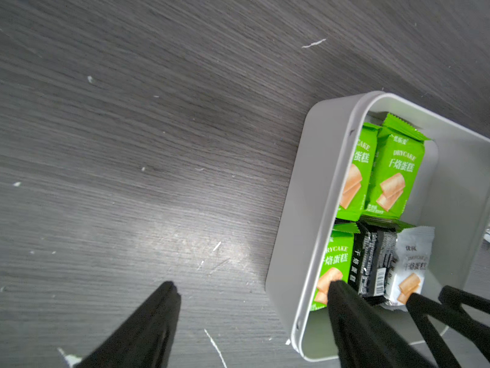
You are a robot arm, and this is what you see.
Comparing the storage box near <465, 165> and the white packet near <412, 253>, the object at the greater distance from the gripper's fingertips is the storage box.
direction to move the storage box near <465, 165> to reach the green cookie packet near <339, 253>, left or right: left
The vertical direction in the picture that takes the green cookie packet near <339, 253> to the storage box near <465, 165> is up.
